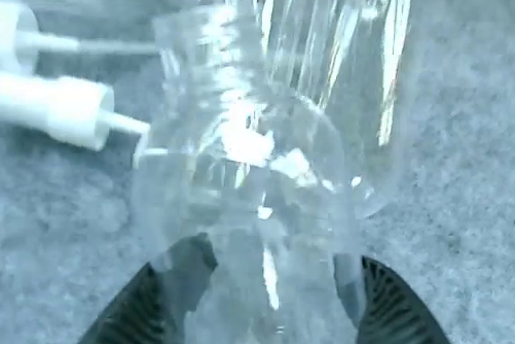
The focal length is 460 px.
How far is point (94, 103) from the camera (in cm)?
16.6
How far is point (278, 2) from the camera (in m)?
0.18
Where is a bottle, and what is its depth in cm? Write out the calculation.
Pixel: (355, 45)
Opposite edges: (300, 66), (397, 70)
Apparent size = √((397 − 300)² + (70 − 66)²) = 97 px
Real size ≈ 4.1 cm
Distance from the camera = focal length × real size / apparent size = 460 × 4.1 / 97 = 19.4 cm
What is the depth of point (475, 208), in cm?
19.2
